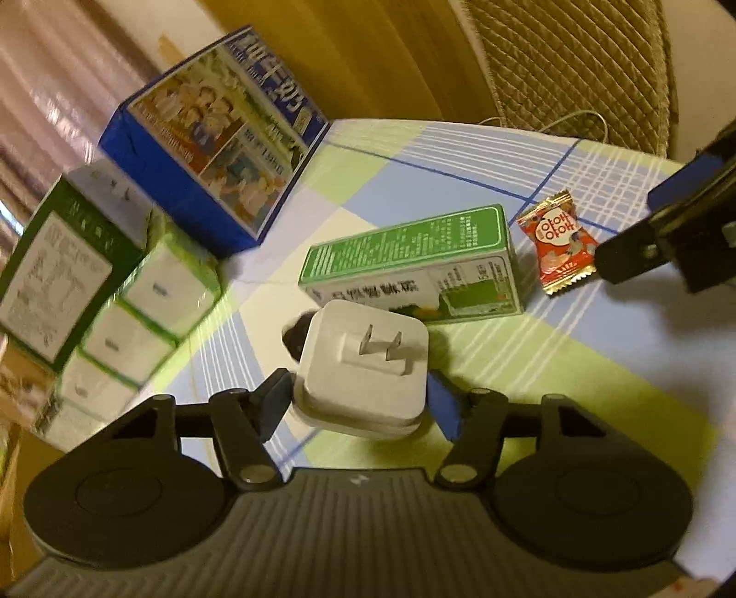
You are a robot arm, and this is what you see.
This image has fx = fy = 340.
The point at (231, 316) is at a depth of 326 mm.
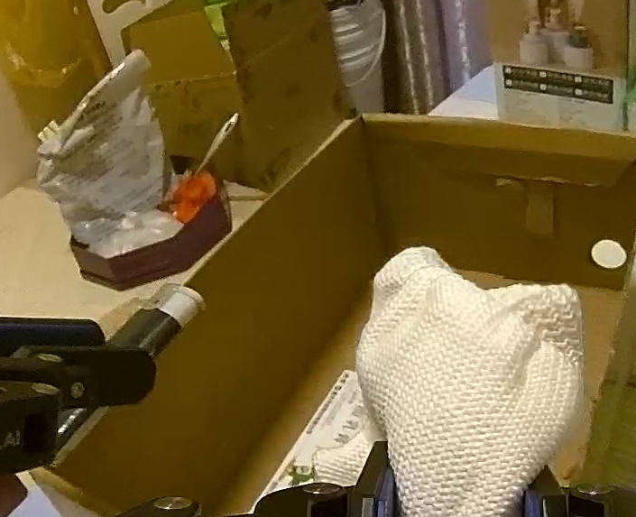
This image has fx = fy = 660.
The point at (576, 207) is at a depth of 433 mm.
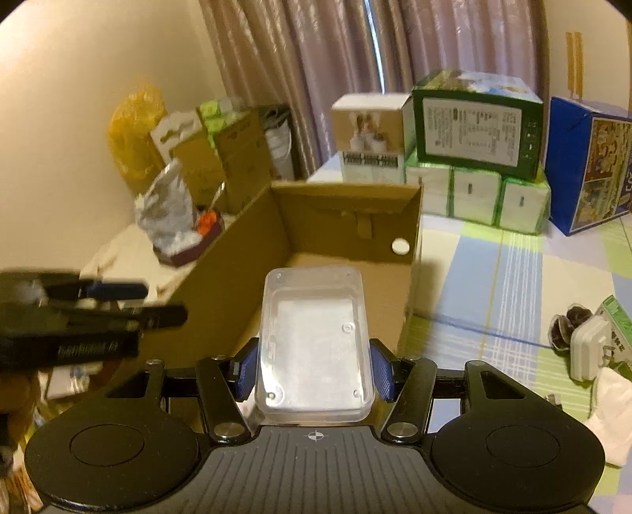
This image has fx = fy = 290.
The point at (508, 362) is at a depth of 277 mm.
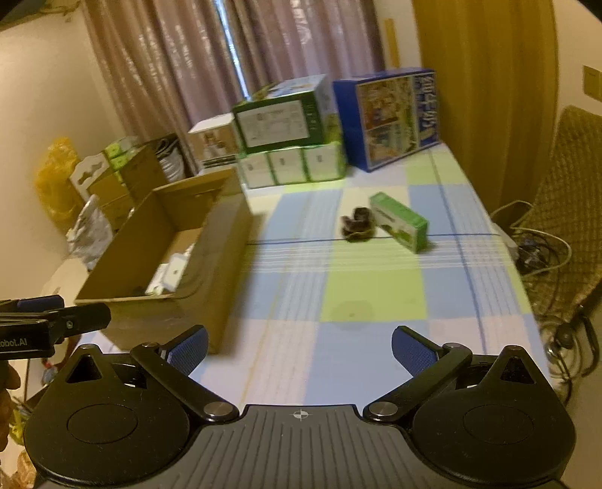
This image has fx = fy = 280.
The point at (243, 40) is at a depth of 1205 mm.
